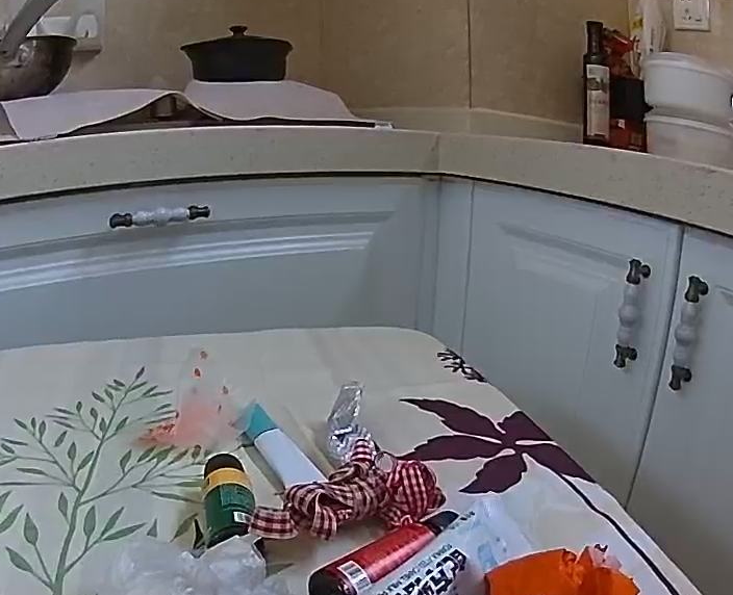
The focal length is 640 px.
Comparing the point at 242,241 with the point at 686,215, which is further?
the point at 242,241

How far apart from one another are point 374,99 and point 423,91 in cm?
16.1

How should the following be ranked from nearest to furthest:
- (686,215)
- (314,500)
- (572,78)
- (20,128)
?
(314,500) → (686,215) → (20,128) → (572,78)

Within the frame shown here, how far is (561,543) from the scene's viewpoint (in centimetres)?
26.6

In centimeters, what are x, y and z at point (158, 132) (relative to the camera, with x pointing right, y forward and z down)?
(-22.5, 68.4, -19.5)

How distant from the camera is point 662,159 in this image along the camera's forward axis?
1.928 feet

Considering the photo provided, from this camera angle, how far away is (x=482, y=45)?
99.8 cm

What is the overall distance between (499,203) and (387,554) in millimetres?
680

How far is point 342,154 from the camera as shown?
0.817 metres

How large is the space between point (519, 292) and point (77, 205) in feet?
1.808

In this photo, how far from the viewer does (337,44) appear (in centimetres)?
132.4

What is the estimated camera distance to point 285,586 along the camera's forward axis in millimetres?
222

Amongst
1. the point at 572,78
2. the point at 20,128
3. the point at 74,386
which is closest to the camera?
the point at 74,386

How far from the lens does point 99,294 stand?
2.300 ft

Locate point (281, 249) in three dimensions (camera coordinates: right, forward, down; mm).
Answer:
(-107, 818, -63)

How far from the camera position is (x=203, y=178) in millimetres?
736

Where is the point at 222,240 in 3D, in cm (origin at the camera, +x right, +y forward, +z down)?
(-17.4, 77.3, -7.2)

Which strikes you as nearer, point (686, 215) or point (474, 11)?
point (686, 215)

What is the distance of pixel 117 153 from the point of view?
26.22 inches

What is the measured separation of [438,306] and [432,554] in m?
0.778

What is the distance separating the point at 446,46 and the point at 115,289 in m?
0.686

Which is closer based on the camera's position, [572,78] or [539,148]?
[539,148]

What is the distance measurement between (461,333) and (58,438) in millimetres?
681
